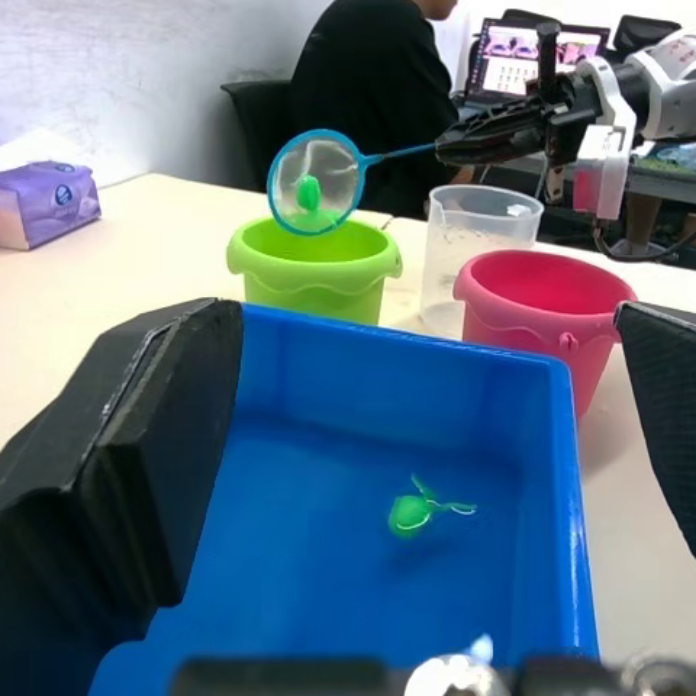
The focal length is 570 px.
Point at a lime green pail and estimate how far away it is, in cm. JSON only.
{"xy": [331, 274], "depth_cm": 33.6}
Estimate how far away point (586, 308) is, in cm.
34.4
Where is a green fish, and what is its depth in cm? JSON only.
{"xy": [411, 514], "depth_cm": 24.8}
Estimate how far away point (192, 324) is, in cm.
7.4
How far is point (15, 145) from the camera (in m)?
0.606
